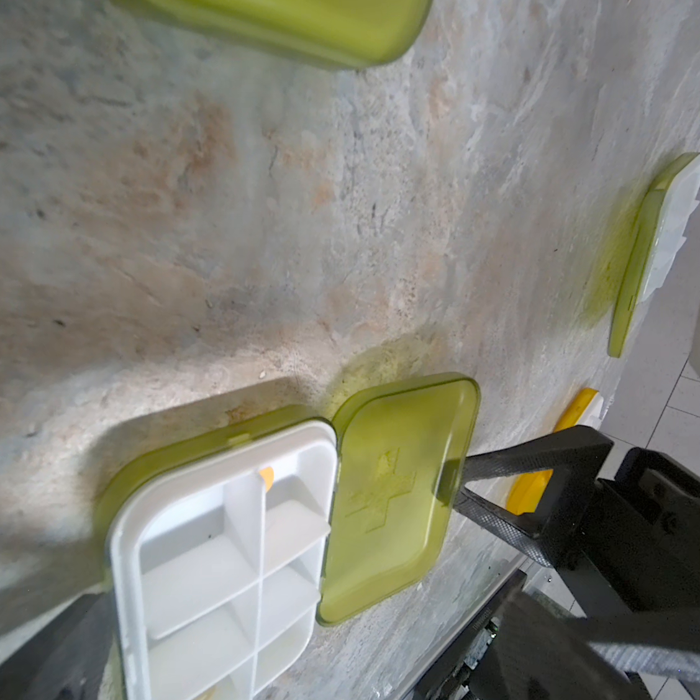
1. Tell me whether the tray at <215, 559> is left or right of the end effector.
left
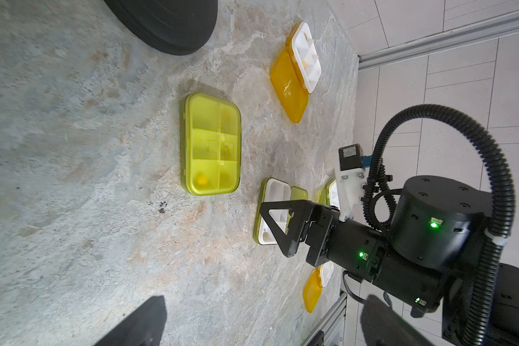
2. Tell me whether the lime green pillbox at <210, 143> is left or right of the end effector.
left
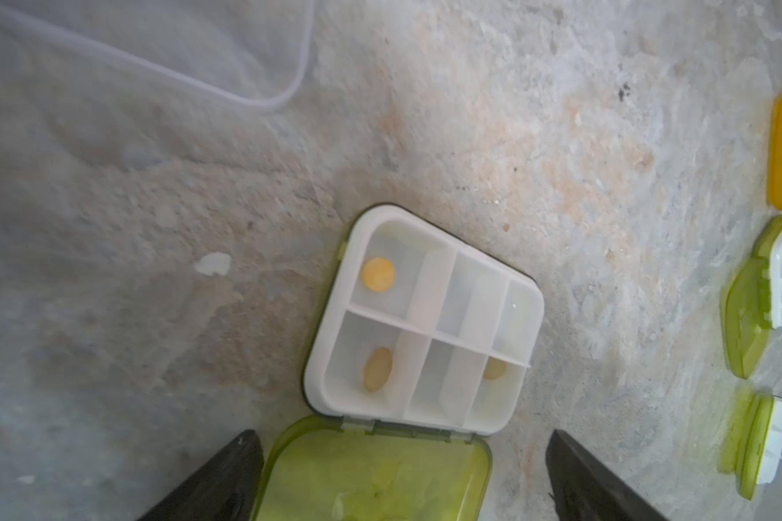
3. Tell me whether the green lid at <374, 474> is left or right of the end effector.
left
